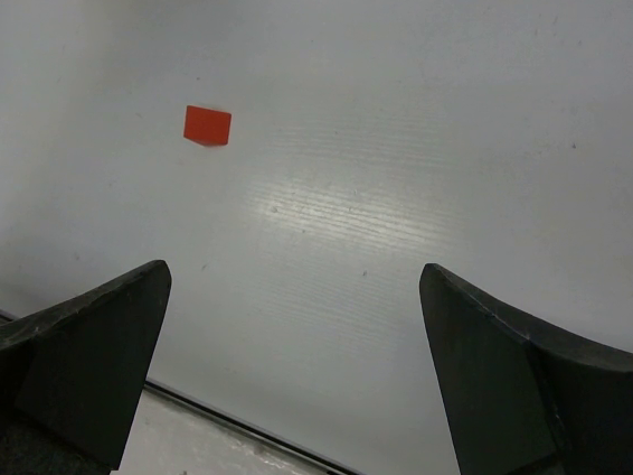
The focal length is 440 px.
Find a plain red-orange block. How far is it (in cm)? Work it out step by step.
Position in the image: (206, 124)
Edge pixels: (184, 123), (229, 130)
Apparent size = sqrt((229 - 184)^2 + (130 - 123)^2) = 46 px
True size: about 3.8 cm
Distance = focal length * true size / apparent size = 440 * 3.8 / 46 = 36.3 cm
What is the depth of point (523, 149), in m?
0.290
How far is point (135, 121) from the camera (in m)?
0.441
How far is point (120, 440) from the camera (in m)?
0.113
